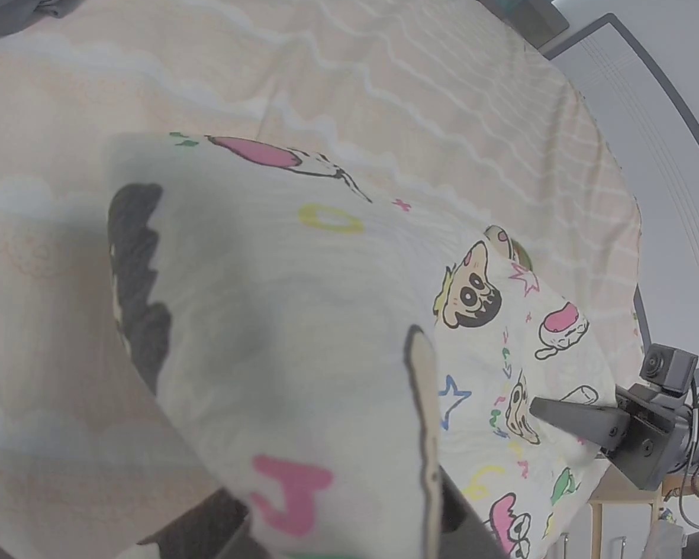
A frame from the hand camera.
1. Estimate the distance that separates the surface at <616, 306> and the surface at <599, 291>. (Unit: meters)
It comes to 0.128 m.
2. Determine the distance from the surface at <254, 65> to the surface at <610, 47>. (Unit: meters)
Around 1.545 m, point to point.
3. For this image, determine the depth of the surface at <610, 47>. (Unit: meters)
0.795 m from the camera.
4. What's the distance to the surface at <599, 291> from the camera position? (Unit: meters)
Roughly 0.449 m.
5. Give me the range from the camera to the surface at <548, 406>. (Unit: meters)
0.169 m from the camera.
